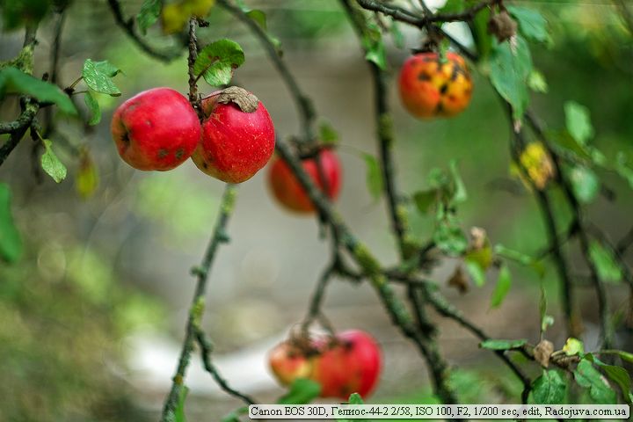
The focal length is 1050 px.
the red apple located at (234, 136) vs the green leaf located at (512, 74) nearer ... the red apple
the red apple located at (234, 136) width (real) ... 7 centimeters
viewer distance to the thin twig located at (215, 371) ... 88 centimeters
